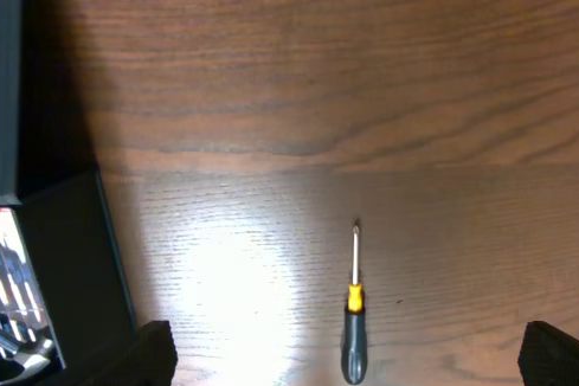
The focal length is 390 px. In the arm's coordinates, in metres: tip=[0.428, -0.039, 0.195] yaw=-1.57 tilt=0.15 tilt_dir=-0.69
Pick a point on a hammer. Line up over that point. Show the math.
Hammer: at (33, 353)
Spot straight below the gripper: (319, 174)
Gap right in the picture ≈ -0.220 m
Gap up in the picture ≈ -0.130 m
Picture right, in the arm's axes = (cos(yaw), sin(yaw)) = (cos(-1.57), sin(-1.57)) = (0.001, -1.000)
Picture up, in the arm's axes = (-sin(yaw), cos(yaw)) = (1.000, 0.001)
Move = gap right × picture right + gap up × picture up = -0.220 × (0.001, -1.000) + (-0.130) × (1.000, 0.001) = (-0.130, 0.220) m
Target = tip + move = (0.428, -0.039) + (-0.130, 0.220) = (0.298, 0.181) m
Distance to move = √((-0.130)² + 0.220²) = 0.256 m
Lined up before the move (within 0.02 m)? 0.256 ≥ 0.02, so no
